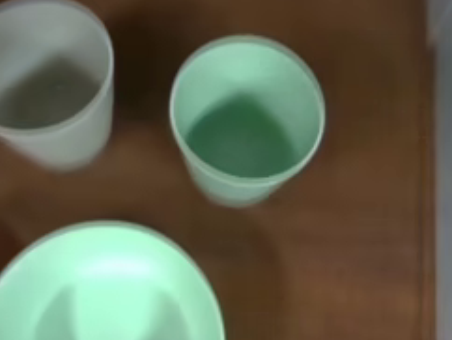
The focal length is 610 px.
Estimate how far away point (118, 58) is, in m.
0.399
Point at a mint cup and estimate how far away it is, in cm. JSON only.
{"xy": [245, 105], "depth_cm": 37.2}
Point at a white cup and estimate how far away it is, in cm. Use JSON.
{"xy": [34, 75], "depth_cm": 36.2}
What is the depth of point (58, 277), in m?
0.331
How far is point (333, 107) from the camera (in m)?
0.398
